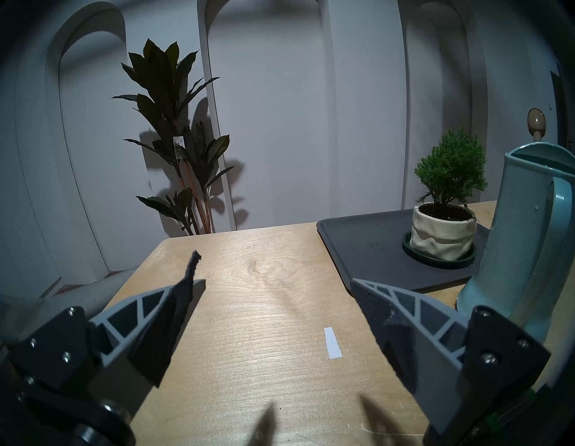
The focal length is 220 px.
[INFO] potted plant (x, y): 448,199
